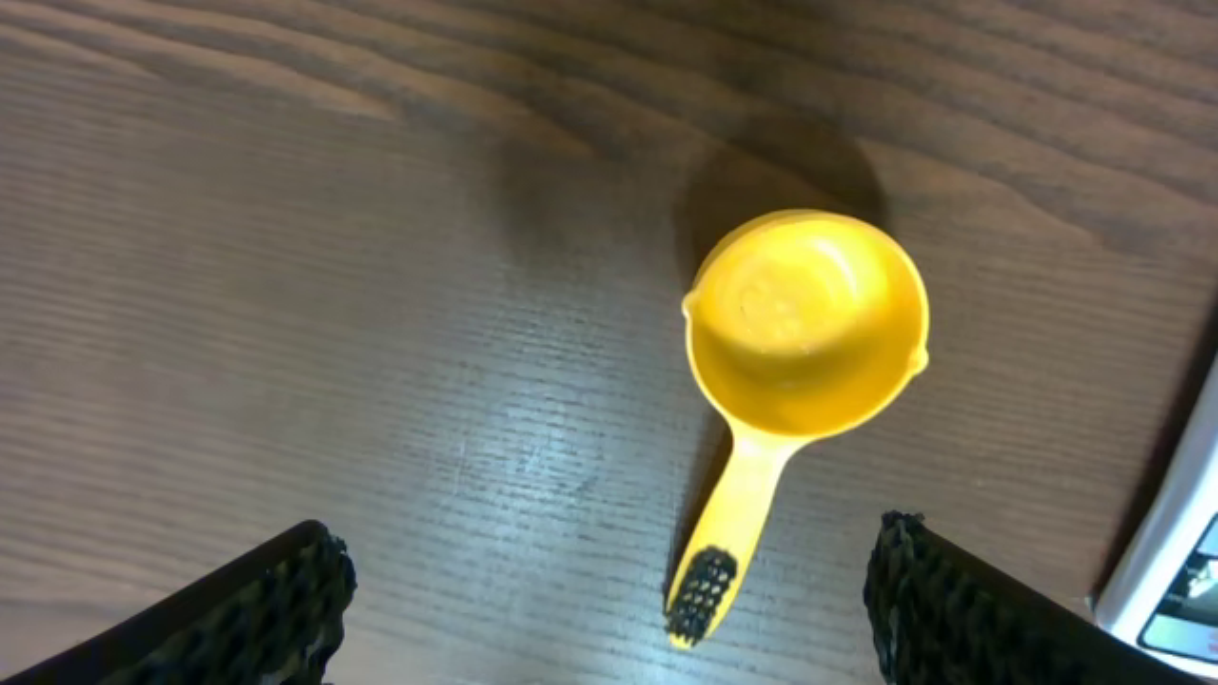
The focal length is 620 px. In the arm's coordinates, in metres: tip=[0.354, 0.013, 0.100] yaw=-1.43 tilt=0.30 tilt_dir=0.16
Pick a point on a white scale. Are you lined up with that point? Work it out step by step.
White scale: at (1156, 607)
Spot straight below the gripper: (612, 394)
Gap right in the picture ≈ 0.175 m
Gap up in the picture ≈ -0.064 m
Picture right, in the arm's axes = (cos(yaw), sin(yaw)) = (cos(-1.43), sin(-1.43)) = (0.140, -0.990)
Picture up, in the arm's axes = (-sin(yaw), cos(yaw)) = (0.990, 0.140)
Move = gap right × picture right + gap up × picture up = 0.175 × (0.140, -0.990) + (-0.064) × (0.990, 0.140) = (-0.039, -0.182) m
New position = tip + move = (0.354, 0.013) + (-0.039, -0.182) = (0.315, -0.169) m
Distance to move = √((-0.039)² + (-0.182)²) = 0.186 m
Lined up (within 0.02 m)? 0.186 ≥ 0.02, so no
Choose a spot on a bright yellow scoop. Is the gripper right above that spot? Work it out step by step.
Bright yellow scoop: at (805, 307)
Spot straight below the gripper: (612, 394)
Gap right in the picture ≈ 0.060 m
Gap up in the picture ≈ 0.030 m
Picture right, in the arm's axes = (cos(yaw), sin(yaw)) = (cos(-1.43), sin(-1.43)) = (0.140, -0.990)
Picture up, in the arm's axes = (-sin(yaw), cos(yaw)) = (0.990, 0.140)
Move = gap right × picture right + gap up × picture up = 0.060 × (0.140, -0.990) + 0.030 × (0.990, 0.140) = (0.038, -0.055) m
New position = tip + move = (0.354, 0.013) + (0.038, -0.055) = (0.392, -0.042) m
Distance to move = √(0.038² + (-0.055)²) = 0.067 m
Lined up (within 0.02 m)? 0.067 ≥ 0.02, so no
